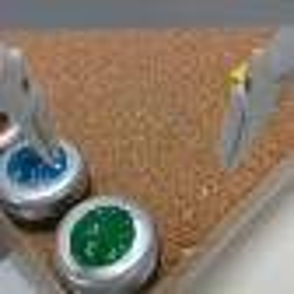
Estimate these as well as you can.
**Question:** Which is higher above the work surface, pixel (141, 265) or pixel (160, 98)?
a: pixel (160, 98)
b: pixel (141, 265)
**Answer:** b

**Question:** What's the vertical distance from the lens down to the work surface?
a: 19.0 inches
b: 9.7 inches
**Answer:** b

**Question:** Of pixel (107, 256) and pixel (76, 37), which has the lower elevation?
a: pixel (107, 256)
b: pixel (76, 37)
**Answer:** b

